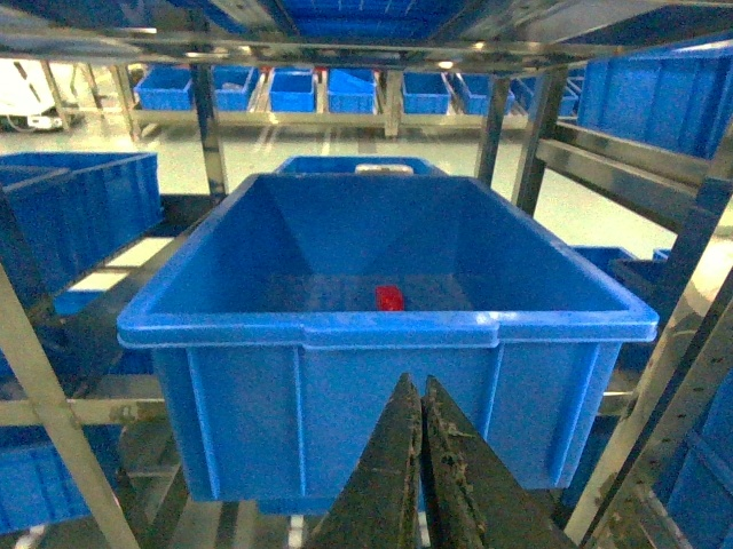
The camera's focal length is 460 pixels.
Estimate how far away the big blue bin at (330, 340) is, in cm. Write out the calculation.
Physical size ≈ 33.7 cm
Endpoints: (120, 340), (648, 340)
Size in the image = 648 − 120 = 528 px
Distance = focal length × physical size / size in the image = 460 × 33.7 / 528 = 29.4 cm
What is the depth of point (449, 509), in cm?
7.2
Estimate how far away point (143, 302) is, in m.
0.30
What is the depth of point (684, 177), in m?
0.64
